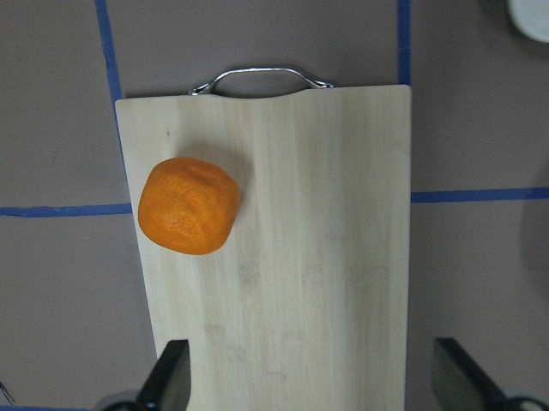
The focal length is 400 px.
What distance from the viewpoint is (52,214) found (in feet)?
1.264

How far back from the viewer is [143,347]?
0.420 m

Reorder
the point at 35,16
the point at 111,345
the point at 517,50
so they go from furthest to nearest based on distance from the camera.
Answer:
the point at 111,345 > the point at 35,16 > the point at 517,50

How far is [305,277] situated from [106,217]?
7.70 inches

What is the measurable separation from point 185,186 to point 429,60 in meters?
0.209

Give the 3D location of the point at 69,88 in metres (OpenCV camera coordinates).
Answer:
(-0.183, -0.100, 0.345)

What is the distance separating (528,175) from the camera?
0.332 metres

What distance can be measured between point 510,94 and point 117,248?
370 mm

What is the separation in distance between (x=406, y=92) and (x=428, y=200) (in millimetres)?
96

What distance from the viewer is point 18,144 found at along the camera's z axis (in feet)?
1.201

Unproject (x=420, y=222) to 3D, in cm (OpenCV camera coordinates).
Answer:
(12.1, 1.6, 35.0)

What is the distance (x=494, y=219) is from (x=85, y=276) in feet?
1.277

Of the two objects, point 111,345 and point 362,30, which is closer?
point 362,30

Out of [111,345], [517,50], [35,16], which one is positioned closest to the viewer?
[517,50]

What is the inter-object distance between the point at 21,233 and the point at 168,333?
0.575 ft

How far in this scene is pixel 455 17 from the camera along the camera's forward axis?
0.983ft

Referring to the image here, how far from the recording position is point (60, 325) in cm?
42.5

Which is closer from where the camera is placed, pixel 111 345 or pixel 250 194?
pixel 250 194

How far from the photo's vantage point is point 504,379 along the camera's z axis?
0.395 metres

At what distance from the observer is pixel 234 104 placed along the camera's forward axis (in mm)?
316

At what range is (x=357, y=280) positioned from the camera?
35.6cm

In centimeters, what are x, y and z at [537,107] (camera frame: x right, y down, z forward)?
(20.1, -7.6, 31.5)
